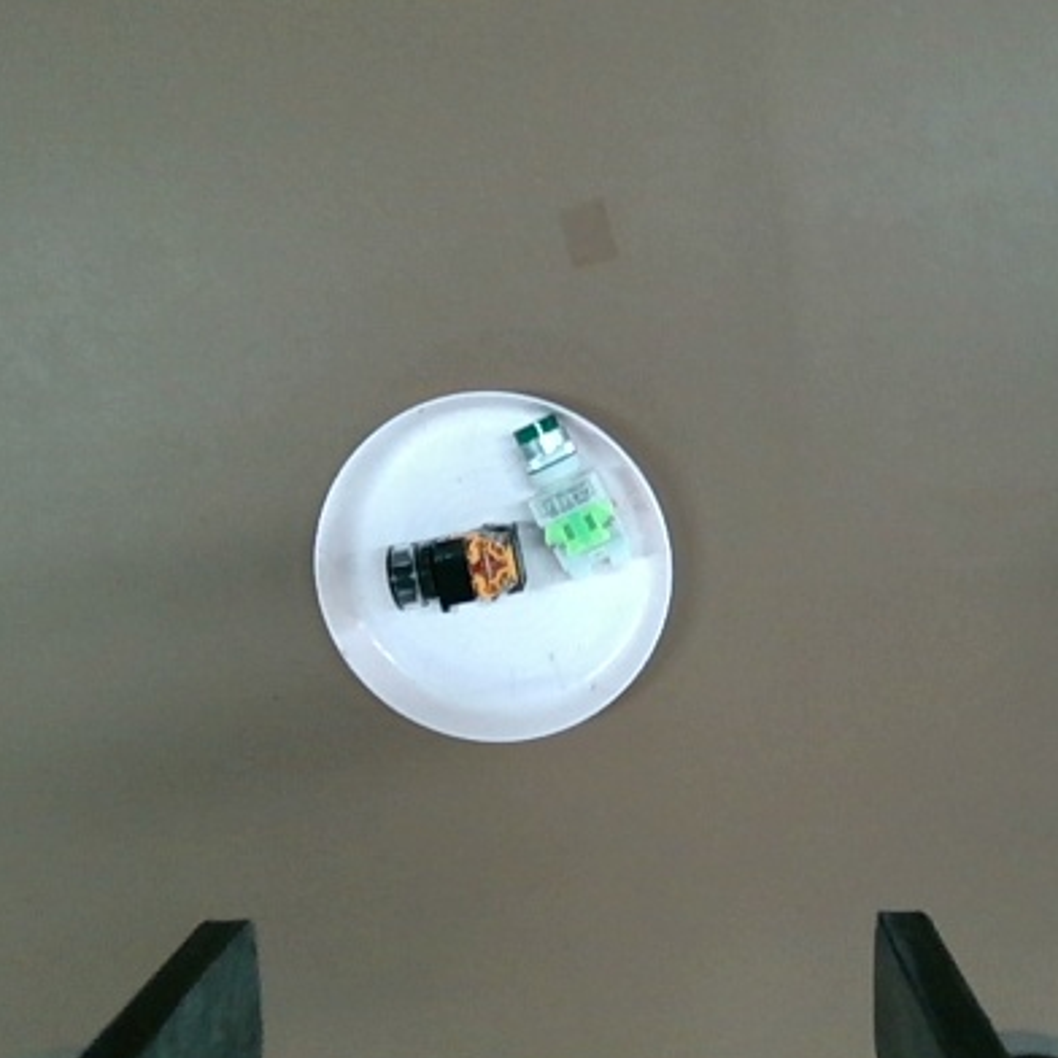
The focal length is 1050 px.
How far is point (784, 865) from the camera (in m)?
0.590
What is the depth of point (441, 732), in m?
0.580
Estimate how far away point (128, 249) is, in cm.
53.0
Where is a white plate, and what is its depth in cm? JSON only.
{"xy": [527, 665], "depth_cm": 56.8}
